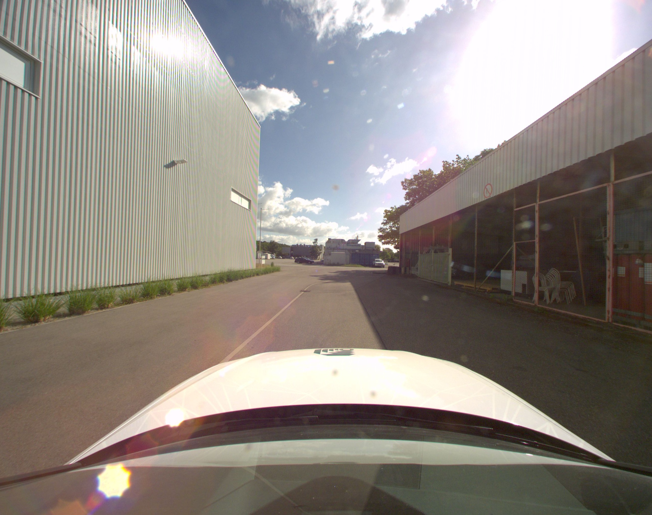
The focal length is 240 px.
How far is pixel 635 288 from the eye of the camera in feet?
17.1

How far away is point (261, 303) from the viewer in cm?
826

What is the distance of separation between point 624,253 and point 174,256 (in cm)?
1617

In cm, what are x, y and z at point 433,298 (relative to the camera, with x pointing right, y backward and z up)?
(394, -938, -161)

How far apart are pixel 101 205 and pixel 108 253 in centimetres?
172

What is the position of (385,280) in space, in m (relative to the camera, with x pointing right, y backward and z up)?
(3.81, -16.94, -1.67)

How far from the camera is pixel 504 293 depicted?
8.70m

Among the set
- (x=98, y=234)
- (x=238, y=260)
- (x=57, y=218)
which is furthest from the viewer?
(x=238, y=260)

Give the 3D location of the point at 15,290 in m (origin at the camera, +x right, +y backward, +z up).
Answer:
(-8.27, -6.40, -0.88)

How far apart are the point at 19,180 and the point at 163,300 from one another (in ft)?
15.2

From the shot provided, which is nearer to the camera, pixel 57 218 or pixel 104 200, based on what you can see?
pixel 57 218

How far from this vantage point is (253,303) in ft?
27.1

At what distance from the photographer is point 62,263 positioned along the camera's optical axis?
7457 mm

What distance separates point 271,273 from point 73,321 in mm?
15896

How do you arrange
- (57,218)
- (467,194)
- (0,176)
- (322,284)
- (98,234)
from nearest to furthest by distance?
(0,176) → (57,218) → (98,234) → (467,194) → (322,284)

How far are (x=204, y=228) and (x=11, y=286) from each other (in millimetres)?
9221

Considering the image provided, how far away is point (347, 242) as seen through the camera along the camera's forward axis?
6493 cm

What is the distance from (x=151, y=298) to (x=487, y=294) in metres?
12.3

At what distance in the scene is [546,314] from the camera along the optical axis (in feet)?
21.1

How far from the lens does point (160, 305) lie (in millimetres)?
7251

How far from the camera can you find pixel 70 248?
302 inches

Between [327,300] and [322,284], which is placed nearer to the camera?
[327,300]
